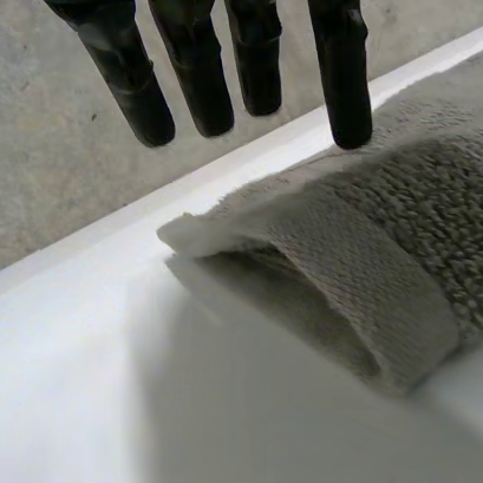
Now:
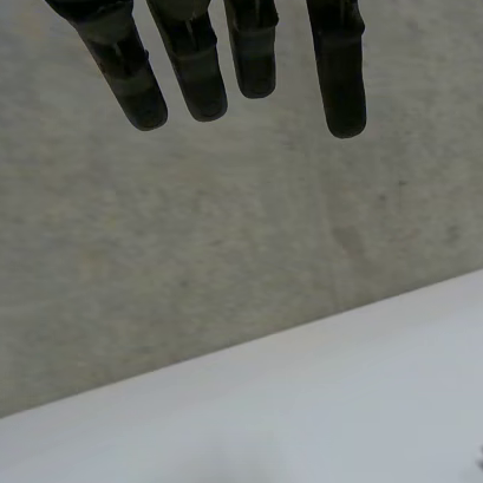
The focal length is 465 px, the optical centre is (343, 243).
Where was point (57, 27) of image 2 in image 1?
out of view
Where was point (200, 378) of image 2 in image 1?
[145, 206]
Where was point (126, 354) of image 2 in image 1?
[52, 211]
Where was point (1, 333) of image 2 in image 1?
out of view
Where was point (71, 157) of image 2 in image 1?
out of view
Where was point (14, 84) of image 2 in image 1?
out of view
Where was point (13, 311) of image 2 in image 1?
out of view
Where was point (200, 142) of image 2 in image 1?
out of view
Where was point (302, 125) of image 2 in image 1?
out of view
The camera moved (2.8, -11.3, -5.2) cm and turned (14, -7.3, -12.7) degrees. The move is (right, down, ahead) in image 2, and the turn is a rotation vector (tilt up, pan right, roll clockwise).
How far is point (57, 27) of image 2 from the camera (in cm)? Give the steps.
Same point in image 1: out of view, so can't triangulate
Depth ≈ 54.6 cm
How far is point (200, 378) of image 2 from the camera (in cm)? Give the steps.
Same point in image 1: (145, 206)
Lens distortion: small
With the camera's turn undone = (145, 206) rotated by (-14, 7.3, 12.7) degrees = (211, 284)
Parallax in y = 284 - 378 = -94 px
Pixels from centre = 284 - 243 = 41 px
Depth = (focal length * move down - pixels from centre * move ahead) / parallax = (465 * (-11.3) - 41 * (-5.2)) / (-94) = (-5254.5 - (-213.2)) / (-94) = -5041.3 / (-94) = 53.6 cm
